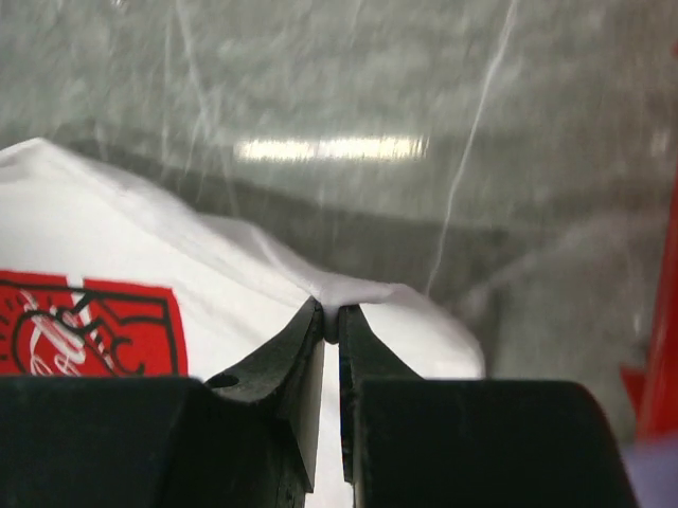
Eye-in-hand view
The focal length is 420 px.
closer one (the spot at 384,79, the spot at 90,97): spot at 384,79
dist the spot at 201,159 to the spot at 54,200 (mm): 136
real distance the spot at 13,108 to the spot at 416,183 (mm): 330
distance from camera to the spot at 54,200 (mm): 315
